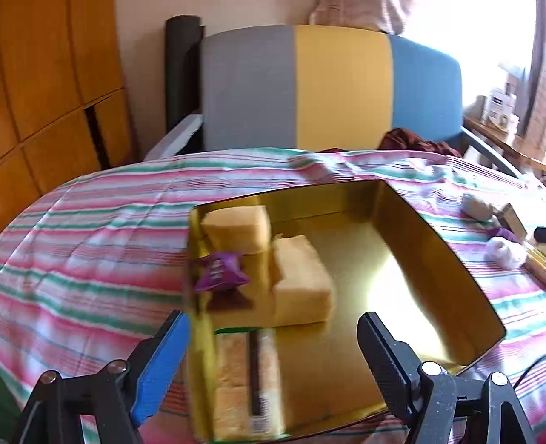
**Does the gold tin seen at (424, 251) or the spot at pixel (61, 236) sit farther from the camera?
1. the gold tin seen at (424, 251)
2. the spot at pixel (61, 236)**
2.

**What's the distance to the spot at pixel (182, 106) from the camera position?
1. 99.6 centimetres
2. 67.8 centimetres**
1.

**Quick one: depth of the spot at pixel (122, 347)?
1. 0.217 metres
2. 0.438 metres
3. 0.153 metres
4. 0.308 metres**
1.

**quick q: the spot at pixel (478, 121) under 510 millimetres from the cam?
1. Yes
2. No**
2.

